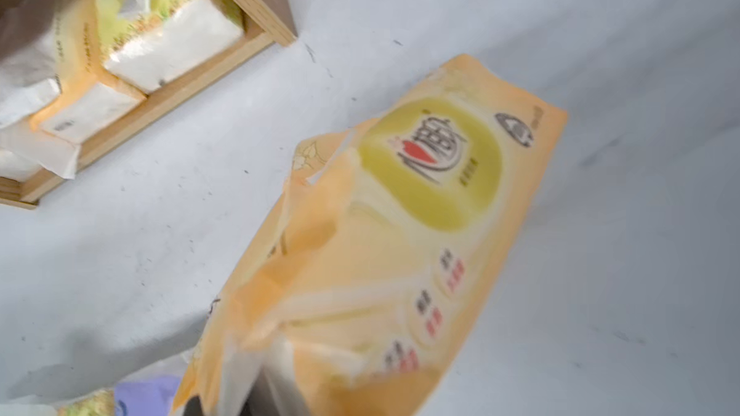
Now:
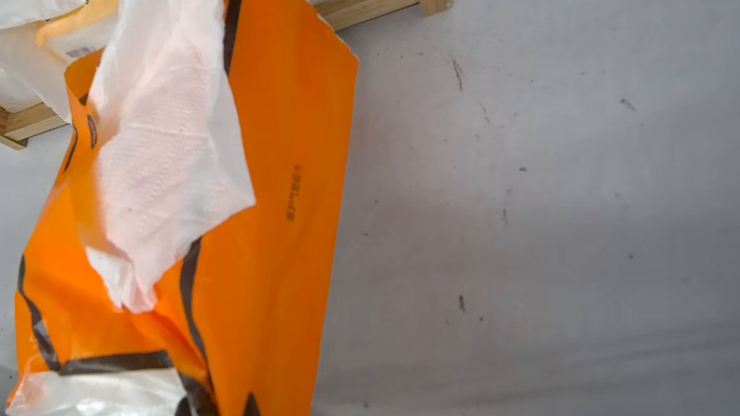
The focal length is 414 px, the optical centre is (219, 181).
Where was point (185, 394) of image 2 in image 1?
moved
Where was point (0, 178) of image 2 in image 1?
[25, 236]
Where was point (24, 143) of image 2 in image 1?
[36, 202]
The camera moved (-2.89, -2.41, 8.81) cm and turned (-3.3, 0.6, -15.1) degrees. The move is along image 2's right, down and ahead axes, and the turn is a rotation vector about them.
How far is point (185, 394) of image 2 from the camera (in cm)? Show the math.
Same point in image 1: it moved, so can't triangulate
Estimated depth ≈ 8.8 cm
